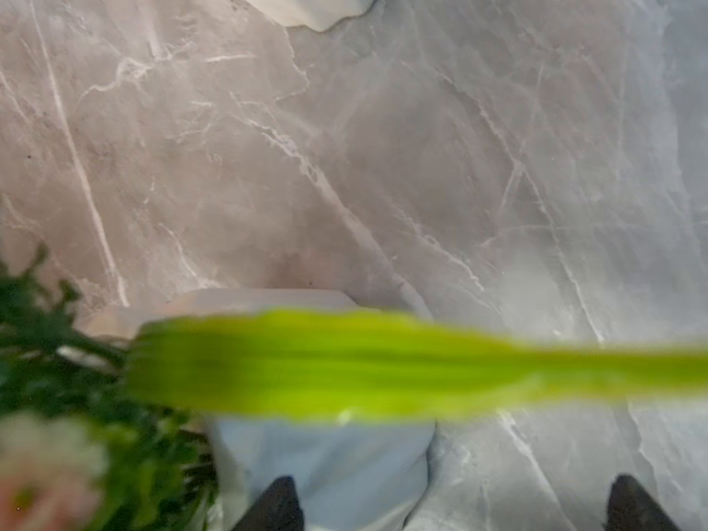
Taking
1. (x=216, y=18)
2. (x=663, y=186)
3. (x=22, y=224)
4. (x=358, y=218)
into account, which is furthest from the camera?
(x=22, y=224)

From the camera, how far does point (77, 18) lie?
0.957 ft

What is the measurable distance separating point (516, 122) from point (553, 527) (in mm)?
123

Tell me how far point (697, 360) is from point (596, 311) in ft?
0.10

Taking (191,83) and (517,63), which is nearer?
(517,63)

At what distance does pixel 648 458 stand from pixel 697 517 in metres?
0.02

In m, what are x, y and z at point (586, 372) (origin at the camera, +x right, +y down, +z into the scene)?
(0.072, 0.031, 0.138)

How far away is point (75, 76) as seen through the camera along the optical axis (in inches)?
11.35

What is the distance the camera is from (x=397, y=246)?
0.581ft

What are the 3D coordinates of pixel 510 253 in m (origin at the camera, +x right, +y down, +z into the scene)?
(0.053, -0.004, 0.154)

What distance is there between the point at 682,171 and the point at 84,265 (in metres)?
0.27

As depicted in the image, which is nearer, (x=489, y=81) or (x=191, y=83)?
(x=489, y=81)

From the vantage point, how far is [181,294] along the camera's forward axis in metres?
0.23

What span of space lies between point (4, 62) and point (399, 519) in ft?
1.10

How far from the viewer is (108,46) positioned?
0.28 metres

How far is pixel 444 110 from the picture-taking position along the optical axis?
169mm

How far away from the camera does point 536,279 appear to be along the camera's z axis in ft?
0.49

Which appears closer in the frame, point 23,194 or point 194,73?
point 194,73

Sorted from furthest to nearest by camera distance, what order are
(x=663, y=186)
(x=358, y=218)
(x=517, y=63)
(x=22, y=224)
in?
(x=22, y=224)
(x=358, y=218)
(x=517, y=63)
(x=663, y=186)

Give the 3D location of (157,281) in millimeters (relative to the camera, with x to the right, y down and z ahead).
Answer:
(-86, 6, 243)

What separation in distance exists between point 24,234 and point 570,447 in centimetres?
29.9

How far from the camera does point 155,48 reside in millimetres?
255

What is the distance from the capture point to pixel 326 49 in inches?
7.86
